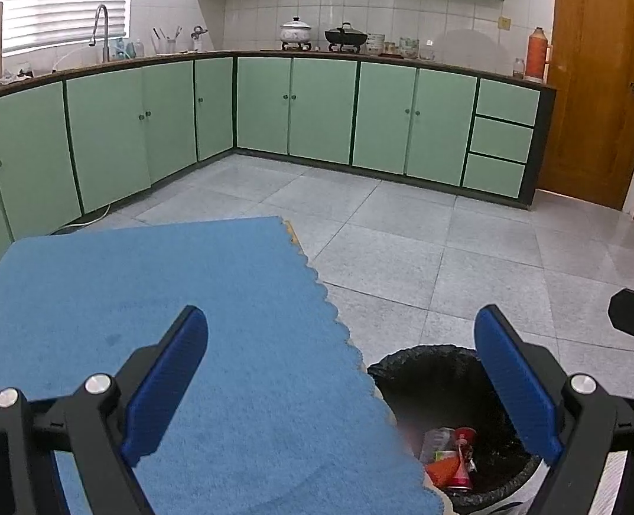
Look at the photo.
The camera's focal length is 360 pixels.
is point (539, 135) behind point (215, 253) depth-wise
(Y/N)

Y

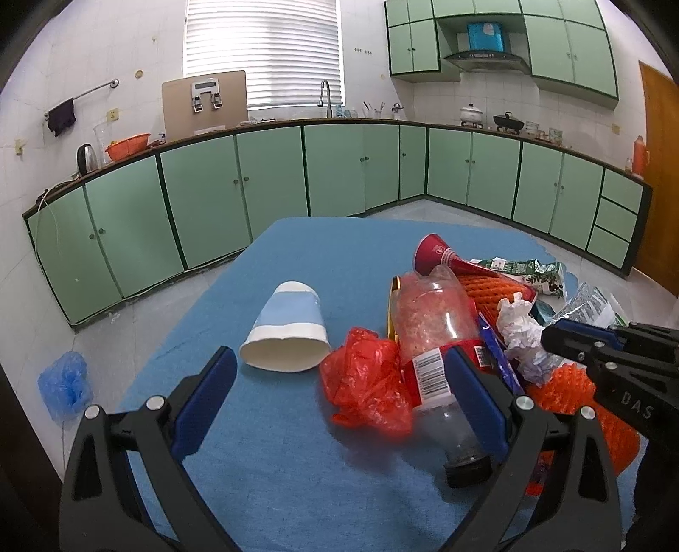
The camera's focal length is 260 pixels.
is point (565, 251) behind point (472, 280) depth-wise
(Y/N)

Y

